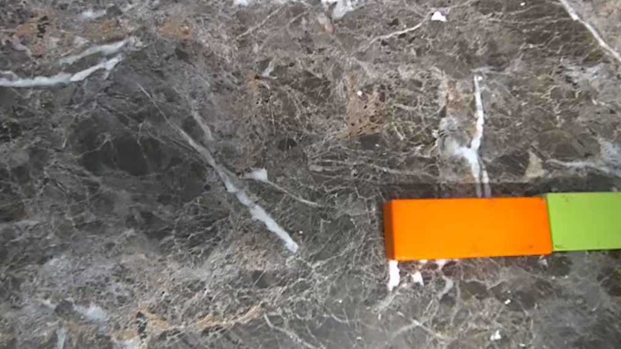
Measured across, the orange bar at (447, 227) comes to 3 cm.
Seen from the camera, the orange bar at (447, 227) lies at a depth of 21 cm.
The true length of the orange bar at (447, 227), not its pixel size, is 9 cm.
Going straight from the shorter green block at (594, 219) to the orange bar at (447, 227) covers 9 cm.
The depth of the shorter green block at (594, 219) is 23 cm.
